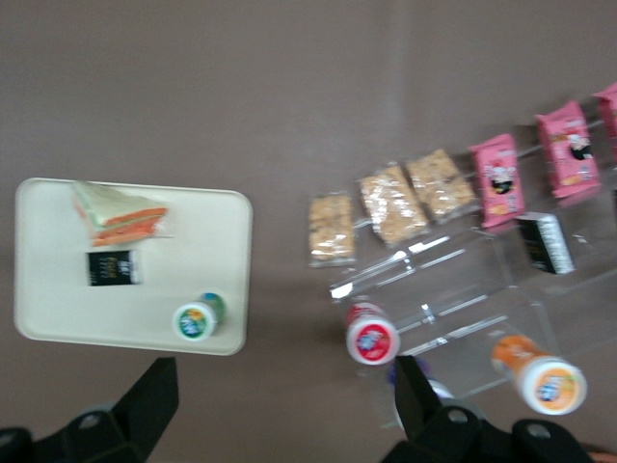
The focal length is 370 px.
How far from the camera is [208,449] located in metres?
0.619

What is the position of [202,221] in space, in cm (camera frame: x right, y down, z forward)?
(-17.5, -1.7, 59.3)

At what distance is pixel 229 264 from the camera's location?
0.597 m

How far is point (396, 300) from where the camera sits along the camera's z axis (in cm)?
59.0

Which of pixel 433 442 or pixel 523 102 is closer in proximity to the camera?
pixel 433 442

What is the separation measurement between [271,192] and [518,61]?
1.408 feet

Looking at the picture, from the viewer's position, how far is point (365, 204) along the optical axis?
559 millimetres

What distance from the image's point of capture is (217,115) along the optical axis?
583mm

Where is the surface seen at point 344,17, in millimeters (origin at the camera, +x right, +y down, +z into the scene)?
(49, -329, 567)

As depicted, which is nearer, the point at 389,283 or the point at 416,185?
the point at 416,185

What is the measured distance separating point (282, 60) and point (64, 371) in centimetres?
62.6

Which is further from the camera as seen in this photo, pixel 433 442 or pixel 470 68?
pixel 470 68

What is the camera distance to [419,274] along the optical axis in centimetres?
58.6

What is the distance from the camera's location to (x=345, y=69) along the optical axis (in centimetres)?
57.2

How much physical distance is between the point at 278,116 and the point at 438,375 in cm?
48.2

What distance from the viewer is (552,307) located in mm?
581

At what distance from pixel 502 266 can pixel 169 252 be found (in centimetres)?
53.0
